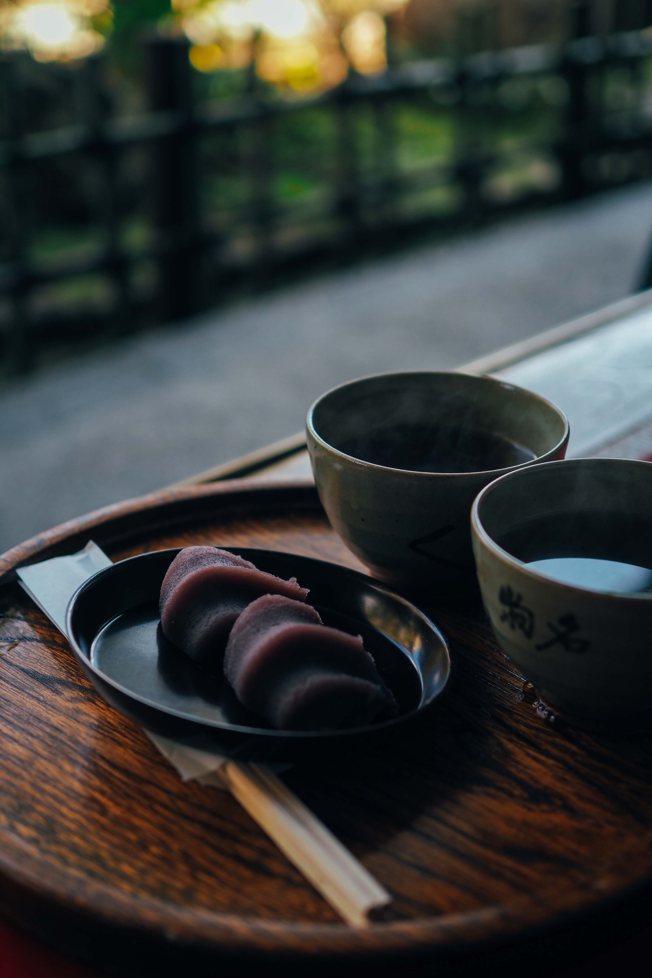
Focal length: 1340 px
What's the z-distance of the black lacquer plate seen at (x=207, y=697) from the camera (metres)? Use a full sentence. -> From where the picture was taken, the black lacquer plate seen at (x=207, y=697) is about 0.461 m away.
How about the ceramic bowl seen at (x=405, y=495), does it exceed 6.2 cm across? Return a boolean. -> true
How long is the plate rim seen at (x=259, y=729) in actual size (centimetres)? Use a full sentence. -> The span of the plate rim seen at (x=259, y=729) along its longest direction is 12.3 cm.
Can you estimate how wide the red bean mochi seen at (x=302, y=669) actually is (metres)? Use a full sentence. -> The width of the red bean mochi seen at (x=302, y=669) is 0.037 m.
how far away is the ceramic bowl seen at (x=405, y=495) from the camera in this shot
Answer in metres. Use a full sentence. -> The ceramic bowl seen at (x=405, y=495) lies at roughly 0.488 m from the camera.
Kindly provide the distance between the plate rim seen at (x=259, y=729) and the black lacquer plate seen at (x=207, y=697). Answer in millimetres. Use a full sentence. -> Measured in 3D, the distance from the plate rim seen at (x=259, y=729) to the black lacquer plate seen at (x=207, y=697) is 33 mm.
